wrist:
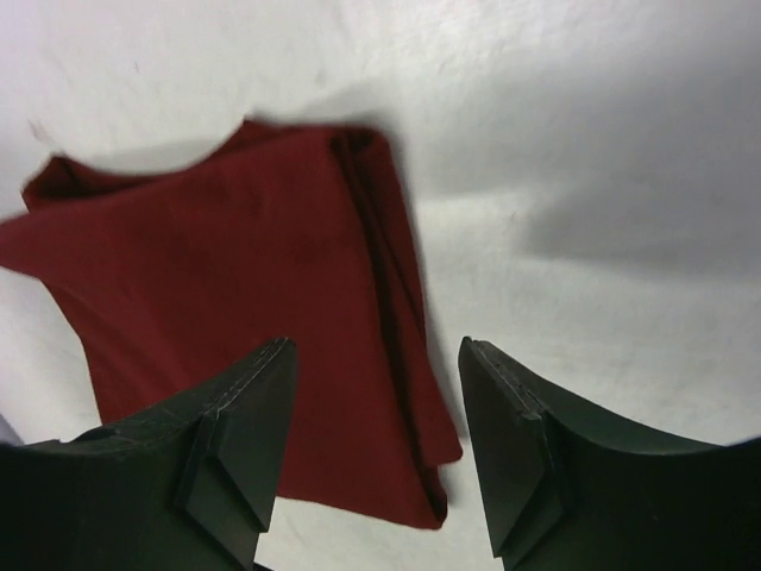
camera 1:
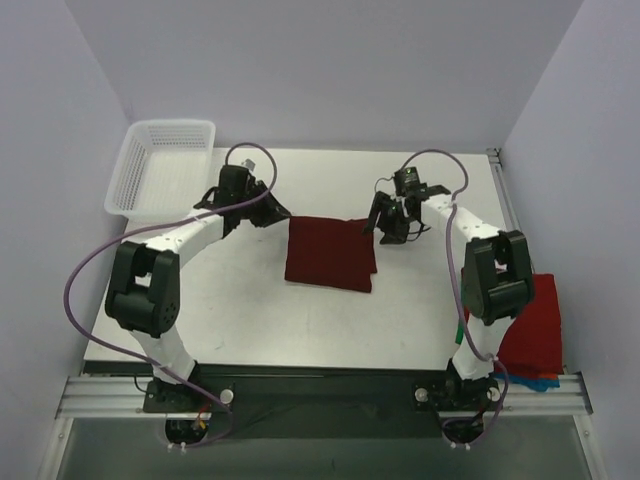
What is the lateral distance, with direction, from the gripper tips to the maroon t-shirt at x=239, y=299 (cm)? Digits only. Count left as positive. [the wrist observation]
+7

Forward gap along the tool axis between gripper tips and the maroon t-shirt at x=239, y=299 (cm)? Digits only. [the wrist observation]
6

